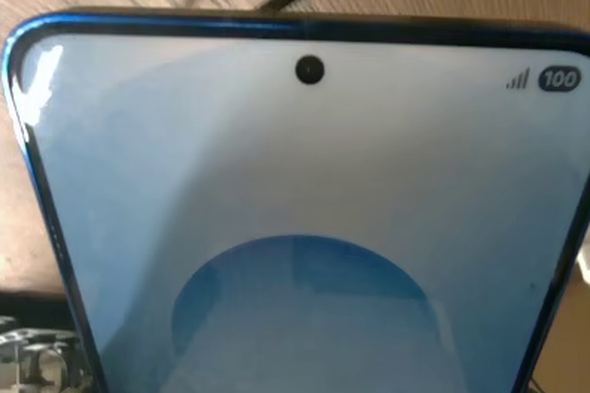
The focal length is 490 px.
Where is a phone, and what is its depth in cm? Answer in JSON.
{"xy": [320, 175], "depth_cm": 6.3}
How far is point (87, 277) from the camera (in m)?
0.073
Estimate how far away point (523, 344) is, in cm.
7.5
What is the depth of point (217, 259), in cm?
7.1
